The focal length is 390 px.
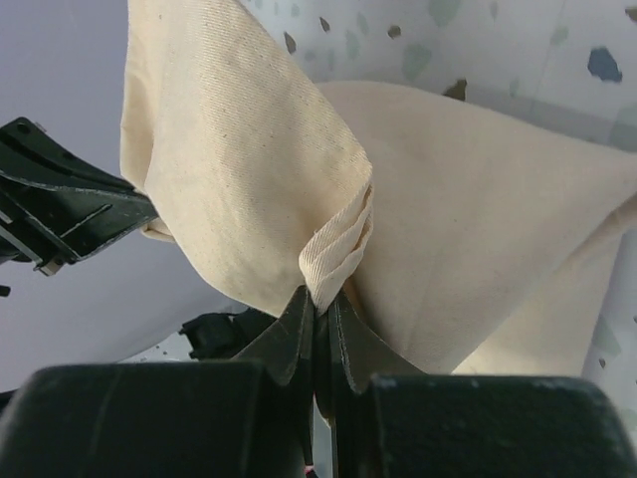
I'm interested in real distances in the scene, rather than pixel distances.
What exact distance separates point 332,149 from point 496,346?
154 millimetres

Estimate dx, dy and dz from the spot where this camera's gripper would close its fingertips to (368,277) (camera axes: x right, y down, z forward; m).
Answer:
(0.018, -0.005, 0.003)

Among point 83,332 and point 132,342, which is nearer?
point 83,332

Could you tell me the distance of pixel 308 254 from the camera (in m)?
0.118

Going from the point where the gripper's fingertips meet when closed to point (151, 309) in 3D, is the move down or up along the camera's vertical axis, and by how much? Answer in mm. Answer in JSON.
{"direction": "down", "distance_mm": 127}

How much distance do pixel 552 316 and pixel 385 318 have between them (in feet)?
0.333

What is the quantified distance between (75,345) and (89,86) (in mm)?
539

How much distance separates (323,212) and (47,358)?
36.11 inches

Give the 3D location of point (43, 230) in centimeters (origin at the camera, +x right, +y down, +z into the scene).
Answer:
(-20.3, -1.1, 27.7)

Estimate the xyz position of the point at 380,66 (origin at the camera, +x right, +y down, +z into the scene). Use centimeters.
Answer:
(3.4, -11.3, 24.7)

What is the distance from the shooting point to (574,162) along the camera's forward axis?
0.514ft

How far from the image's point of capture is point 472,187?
0.580 feet

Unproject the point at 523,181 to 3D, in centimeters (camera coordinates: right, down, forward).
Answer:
(8.4, -2.7, 16.7)

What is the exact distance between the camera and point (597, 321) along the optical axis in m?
0.191

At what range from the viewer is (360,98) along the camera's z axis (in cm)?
22.3

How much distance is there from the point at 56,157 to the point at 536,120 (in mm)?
307

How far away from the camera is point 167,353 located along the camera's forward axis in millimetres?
572

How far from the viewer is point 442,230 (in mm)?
170

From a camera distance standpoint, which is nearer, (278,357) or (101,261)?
(278,357)

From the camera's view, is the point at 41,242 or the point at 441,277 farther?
the point at 41,242

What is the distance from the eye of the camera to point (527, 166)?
16.7 centimetres

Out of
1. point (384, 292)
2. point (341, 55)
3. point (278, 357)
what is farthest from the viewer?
point (341, 55)

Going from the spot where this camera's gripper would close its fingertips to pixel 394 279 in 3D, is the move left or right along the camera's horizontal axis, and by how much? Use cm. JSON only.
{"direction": "right", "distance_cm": 2.8}

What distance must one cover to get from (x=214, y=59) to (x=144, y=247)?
750 millimetres

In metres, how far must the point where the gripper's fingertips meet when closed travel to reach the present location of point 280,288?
0.016

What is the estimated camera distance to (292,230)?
0.465ft

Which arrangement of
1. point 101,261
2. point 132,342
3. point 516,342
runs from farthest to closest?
1. point 132,342
2. point 101,261
3. point 516,342
